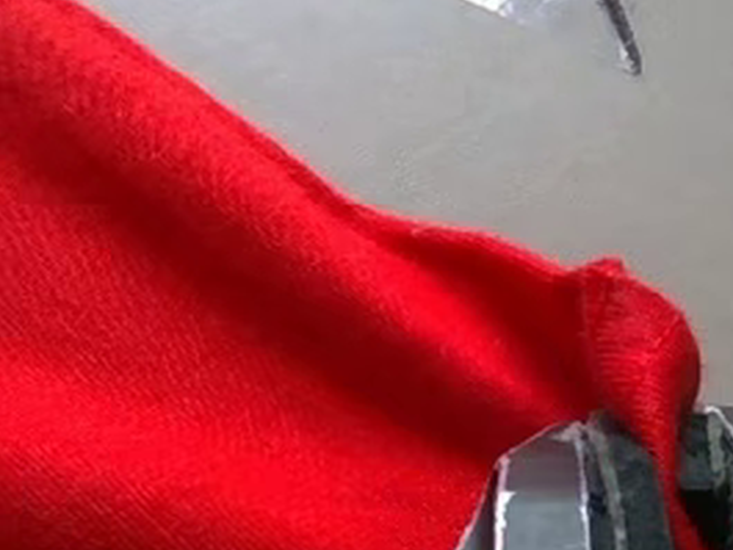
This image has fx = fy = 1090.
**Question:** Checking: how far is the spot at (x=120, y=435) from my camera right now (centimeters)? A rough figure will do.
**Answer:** 11 centimeters

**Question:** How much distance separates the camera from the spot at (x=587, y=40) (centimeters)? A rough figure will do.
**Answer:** 16 centimeters

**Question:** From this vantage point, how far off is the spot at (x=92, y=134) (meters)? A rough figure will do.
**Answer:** 0.13 meters

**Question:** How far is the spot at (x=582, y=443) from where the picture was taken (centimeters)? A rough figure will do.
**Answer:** 8 centimeters

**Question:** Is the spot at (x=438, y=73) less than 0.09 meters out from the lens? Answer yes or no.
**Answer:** No

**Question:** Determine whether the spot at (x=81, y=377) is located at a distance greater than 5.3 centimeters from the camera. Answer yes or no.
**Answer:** Yes

